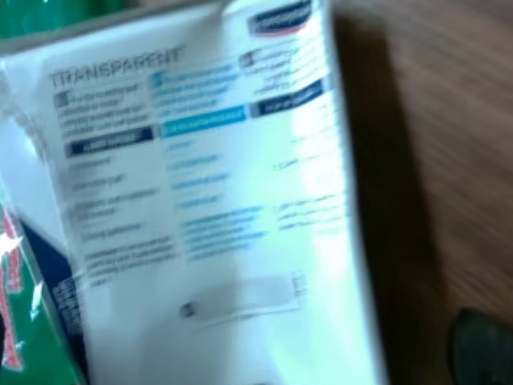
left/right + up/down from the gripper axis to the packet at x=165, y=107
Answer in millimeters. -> 12 mm to the left, 41 mm up
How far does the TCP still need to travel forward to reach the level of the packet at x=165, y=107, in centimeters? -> 1.9 cm
